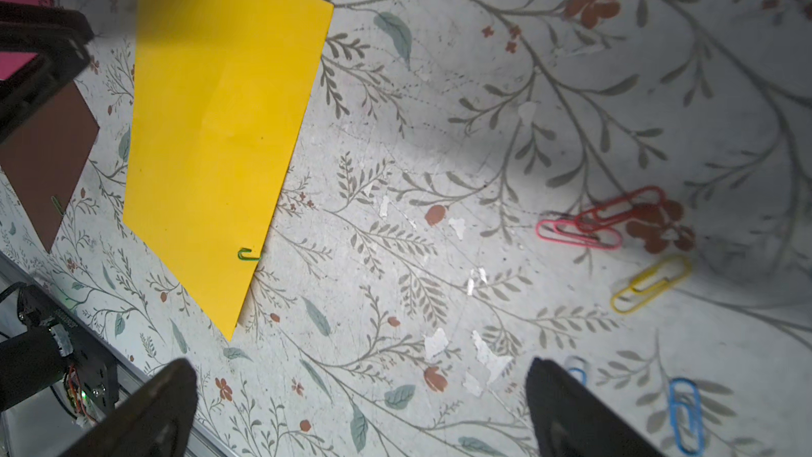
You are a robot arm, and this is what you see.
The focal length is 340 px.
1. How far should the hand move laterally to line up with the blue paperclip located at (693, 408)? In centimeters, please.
11.6cm to the right, approximately.
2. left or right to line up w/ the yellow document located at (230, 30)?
Left!
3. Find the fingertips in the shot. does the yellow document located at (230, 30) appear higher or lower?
In the shot, the yellow document located at (230, 30) appears higher than the fingertips.
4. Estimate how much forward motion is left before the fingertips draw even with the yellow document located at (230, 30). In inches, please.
5.9in forward.
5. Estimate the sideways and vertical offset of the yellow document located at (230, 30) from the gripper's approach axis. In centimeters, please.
Go 8.0cm to the left and 7.3cm up.
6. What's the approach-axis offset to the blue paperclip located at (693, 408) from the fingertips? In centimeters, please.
About 1.5cm along the axis.
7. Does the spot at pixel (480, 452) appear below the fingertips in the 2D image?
Yes.
